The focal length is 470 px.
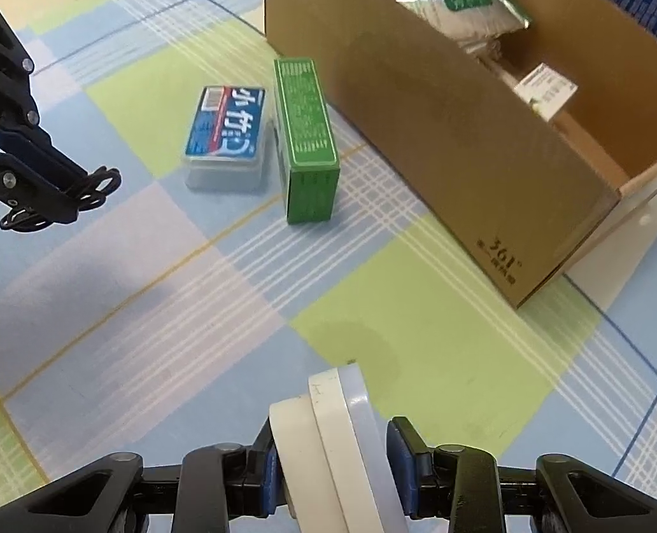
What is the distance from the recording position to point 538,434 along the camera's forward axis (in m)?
0.26

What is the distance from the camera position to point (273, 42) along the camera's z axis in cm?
40.7

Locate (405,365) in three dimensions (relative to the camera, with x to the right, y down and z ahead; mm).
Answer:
(46, 59, 278)

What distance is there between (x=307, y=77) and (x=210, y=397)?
0.22 metres

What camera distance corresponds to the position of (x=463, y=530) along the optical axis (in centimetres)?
6.2

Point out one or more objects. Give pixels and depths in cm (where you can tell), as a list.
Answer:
- cable (90, 187)
- white plug adapter (335, 458): 10.3 cm
- cardboard box (466, 141): 26.5 cm
- foil packet (473, 3): 35.9 cm

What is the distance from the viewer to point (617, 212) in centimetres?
22.4

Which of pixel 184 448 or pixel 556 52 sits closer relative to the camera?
pixel 184 448

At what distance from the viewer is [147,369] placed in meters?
0.26

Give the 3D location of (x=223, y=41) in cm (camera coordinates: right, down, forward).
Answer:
(-10.1, -21.9, 41.5)

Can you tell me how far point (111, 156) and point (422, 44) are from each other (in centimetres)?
23.9

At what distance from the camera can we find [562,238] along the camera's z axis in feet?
0.77

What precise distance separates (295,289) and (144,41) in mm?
312

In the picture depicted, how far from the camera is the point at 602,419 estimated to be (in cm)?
26.9

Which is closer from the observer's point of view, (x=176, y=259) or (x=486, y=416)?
(x=486, y=416)

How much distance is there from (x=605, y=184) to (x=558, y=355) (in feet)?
0.46

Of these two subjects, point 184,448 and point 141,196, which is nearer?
point 184,448

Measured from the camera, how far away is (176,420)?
0.25 metres
